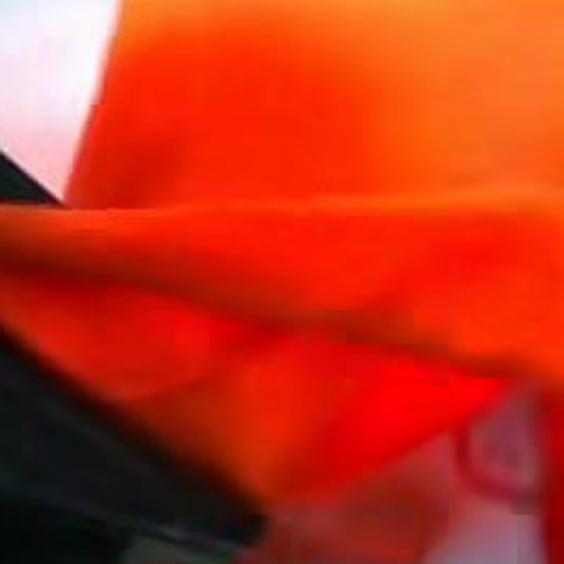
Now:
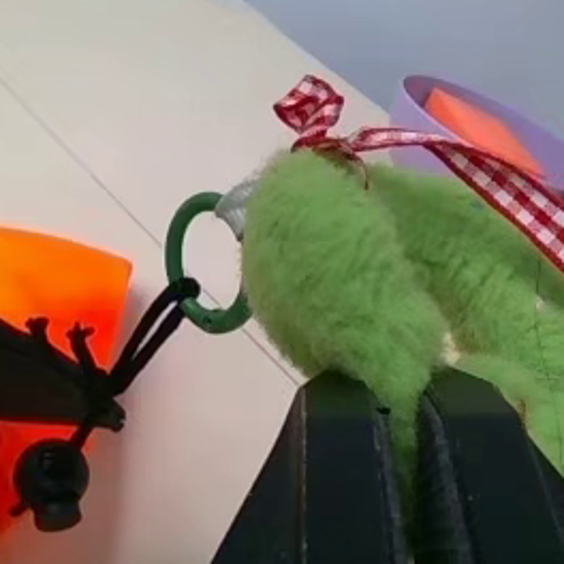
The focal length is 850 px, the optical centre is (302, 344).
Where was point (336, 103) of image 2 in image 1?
moved
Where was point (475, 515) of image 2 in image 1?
on the gripper
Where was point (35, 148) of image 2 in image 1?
out of view
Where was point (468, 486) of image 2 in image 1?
on the gripper
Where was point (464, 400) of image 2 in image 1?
on the gripper
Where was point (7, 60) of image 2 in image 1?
out of view
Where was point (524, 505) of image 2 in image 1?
on the gripper
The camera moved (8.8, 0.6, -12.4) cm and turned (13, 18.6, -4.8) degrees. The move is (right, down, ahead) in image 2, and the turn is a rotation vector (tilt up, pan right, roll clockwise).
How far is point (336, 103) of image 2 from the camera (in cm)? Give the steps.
Same point in image 1: it moved, so can't triangulate
Depth by eye ≈ 12.5 cm
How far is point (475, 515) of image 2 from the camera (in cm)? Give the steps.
Same point in image 1: it moves with the camera, so can't triangulate
Depth by eye ≈ 6.8 cm
